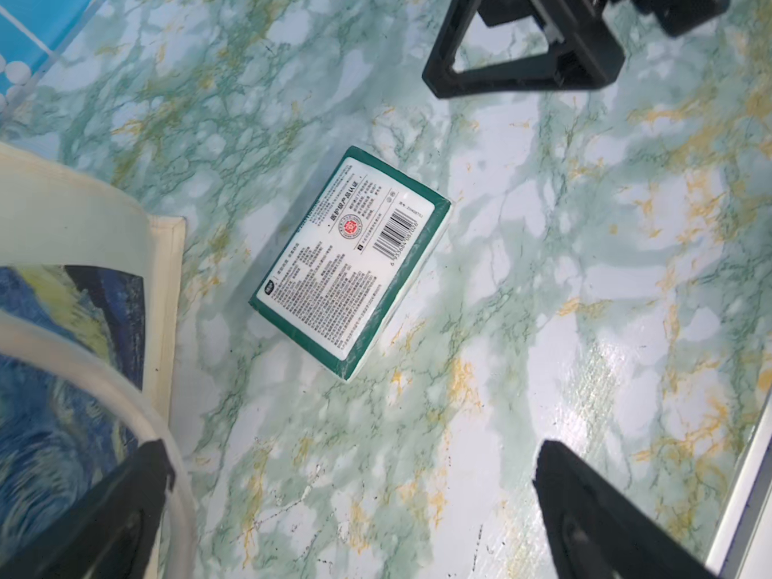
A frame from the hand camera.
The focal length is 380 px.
[request] What's the remaining forward stroke to the green-and-white plastic-wrapped tissue pack located at 334,285 (cm)? Roughly is fine. Answer in a sentence.
[reply] That'd be 17 centimeters.
